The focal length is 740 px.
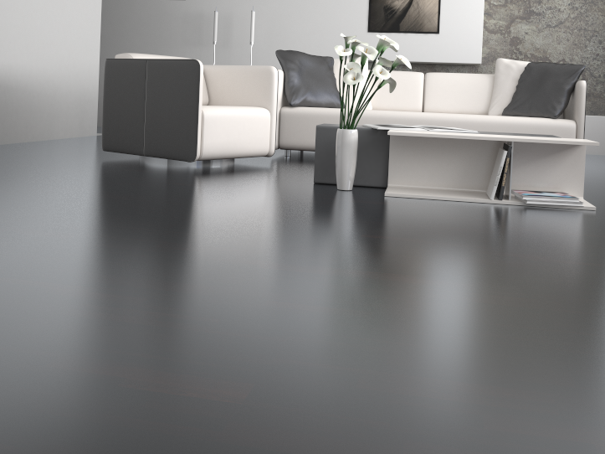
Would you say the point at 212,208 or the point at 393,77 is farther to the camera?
the point at 393,77

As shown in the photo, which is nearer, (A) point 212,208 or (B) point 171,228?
(B) point 171,228

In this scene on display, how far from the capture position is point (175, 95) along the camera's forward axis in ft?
14.3

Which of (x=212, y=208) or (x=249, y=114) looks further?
(x=249, y=114)

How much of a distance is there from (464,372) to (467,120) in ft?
13.5

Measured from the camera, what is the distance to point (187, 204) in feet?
10.1

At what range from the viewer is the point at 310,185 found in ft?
12.8

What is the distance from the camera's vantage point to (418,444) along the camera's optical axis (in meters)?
1.09

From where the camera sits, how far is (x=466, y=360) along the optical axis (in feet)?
4.69

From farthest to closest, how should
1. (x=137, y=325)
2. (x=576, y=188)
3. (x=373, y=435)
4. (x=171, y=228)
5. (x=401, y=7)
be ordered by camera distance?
(x=401, y=7), (x=576, y=188), (x=171, y=228), (x=137, y=325), (x=373, y=435)

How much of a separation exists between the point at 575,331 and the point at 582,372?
253mm

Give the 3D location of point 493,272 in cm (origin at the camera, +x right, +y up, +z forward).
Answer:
(54, -12, 214)

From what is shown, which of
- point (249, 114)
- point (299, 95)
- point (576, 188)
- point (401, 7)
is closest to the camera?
point (576, 188)

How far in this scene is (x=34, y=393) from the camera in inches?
46.6

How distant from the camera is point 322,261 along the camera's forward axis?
2167 millimetres

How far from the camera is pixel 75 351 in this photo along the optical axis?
53.8 inches

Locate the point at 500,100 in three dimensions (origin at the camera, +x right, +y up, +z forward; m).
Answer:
(1.54, 0.97, 5.68)

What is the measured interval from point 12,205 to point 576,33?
6397mm

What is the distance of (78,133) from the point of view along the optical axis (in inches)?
260

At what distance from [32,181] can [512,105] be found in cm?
357

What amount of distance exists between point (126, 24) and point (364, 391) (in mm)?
7685

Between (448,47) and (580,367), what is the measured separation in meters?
6.52

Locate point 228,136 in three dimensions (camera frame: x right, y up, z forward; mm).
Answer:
(-455, 553, 4518)
